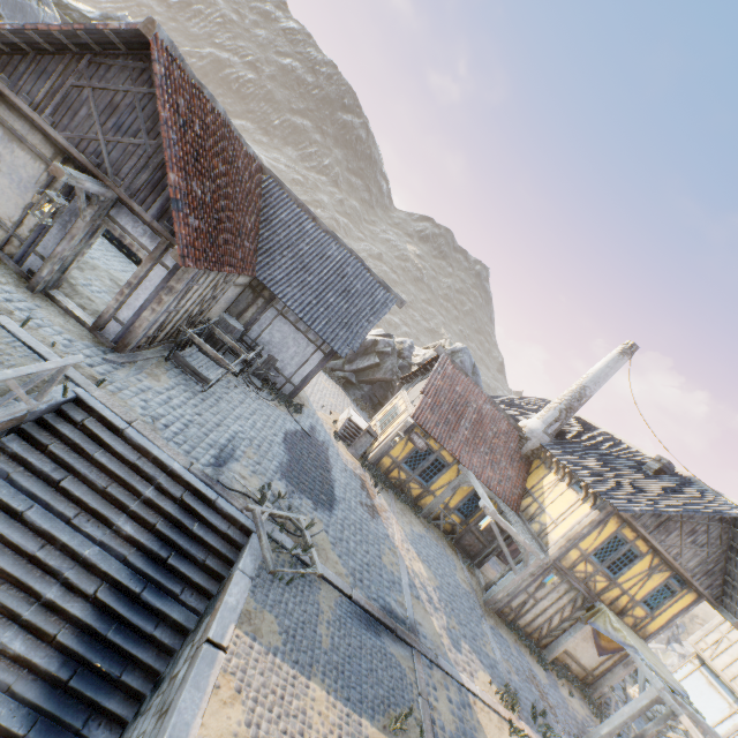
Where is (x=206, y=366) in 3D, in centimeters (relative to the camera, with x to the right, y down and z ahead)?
(-510, -9, 1162)

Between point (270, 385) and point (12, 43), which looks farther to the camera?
point (270, 385)

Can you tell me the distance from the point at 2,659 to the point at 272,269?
37.1 feet

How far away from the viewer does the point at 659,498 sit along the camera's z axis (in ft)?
42.3

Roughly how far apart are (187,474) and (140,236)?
5.45 metres

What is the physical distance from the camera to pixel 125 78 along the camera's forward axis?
753cm

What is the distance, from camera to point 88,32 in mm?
6879

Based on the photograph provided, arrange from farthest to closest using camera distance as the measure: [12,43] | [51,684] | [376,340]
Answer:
[376,340] → [12,43] → [51,684]

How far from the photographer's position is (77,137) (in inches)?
303

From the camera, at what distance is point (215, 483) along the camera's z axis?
25.9ft

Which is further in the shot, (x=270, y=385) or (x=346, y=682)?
(x=270, y=385)

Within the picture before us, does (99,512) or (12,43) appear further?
(12,43)

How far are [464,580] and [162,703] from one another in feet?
38.3

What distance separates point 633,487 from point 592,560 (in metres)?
3.10

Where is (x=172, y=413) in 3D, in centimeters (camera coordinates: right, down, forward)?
(-466, 105, 874)

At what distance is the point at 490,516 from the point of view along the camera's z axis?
1304cm

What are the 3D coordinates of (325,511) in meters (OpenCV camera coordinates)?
(-1.23, 4.05, 10.49)

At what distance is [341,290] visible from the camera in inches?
568

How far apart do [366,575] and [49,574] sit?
21.5ft

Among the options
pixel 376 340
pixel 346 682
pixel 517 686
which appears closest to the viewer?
pixel 346 682

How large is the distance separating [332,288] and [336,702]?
1193cm

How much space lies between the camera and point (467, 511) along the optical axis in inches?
647

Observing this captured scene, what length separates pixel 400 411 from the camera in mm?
16891
